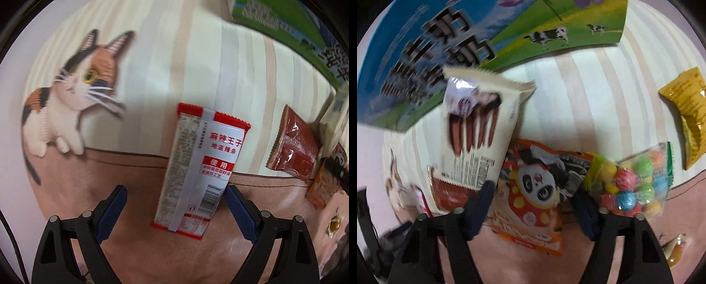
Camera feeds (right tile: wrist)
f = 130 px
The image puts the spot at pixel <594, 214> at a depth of 7 centimetres.
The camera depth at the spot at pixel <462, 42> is 8 centimetres.
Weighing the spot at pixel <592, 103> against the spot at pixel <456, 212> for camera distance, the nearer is the spot at pixel <456, 212>.
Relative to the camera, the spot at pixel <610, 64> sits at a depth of 8 centimetres.
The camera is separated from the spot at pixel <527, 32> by 7 centimetres.
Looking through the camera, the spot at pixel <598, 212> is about 7 centimetres away.
